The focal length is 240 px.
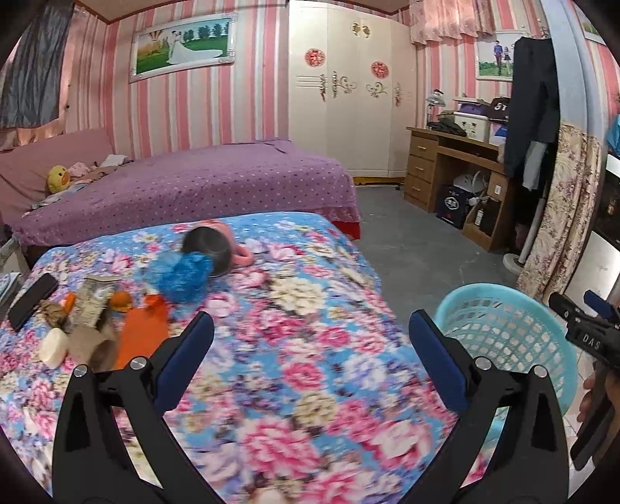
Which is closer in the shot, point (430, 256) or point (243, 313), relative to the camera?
point (243, 313)

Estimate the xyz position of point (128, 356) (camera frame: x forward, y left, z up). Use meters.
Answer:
(0.179, 0.191, -0.116)

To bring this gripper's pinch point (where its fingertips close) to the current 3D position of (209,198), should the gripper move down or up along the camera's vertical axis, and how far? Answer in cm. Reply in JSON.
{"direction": "up", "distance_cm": 23.8}

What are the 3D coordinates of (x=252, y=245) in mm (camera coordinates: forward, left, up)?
(391, 96, 2)

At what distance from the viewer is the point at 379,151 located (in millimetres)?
2528

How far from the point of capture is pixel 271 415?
0.529ft

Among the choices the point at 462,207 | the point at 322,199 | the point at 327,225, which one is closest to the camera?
the point at 327,225

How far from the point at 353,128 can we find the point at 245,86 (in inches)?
54.35

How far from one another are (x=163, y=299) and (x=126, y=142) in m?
3.102

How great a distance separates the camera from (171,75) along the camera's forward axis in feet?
6.302

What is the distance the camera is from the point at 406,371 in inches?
7.60

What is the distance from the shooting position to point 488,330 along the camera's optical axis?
30.6 cm

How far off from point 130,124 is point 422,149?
3278mm

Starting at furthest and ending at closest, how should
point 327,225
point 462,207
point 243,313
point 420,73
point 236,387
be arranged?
point 420,73, point 462,207, point 327,225, point 243,313, point 236,387

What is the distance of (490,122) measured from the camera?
1361mm

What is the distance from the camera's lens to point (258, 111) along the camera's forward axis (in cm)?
250.4

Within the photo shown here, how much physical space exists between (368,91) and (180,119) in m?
2.177

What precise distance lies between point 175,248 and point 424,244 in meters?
1.477

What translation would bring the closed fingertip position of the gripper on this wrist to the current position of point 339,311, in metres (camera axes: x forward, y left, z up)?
(0.136, -0.034, -0.040)

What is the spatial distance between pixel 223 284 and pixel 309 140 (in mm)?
2257

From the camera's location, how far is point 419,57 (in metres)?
2.039

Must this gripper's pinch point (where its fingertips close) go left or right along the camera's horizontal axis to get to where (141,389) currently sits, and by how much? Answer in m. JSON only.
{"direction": "left", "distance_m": 0.050}

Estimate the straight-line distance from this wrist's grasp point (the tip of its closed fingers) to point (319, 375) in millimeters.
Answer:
105

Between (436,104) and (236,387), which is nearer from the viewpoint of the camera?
(236,387)

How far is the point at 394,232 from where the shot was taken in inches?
63.30

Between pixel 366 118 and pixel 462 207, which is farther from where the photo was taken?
pixel 366 118

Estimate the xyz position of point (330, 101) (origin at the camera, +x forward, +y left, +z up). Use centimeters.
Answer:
(212.2, -21.0, 148.3)
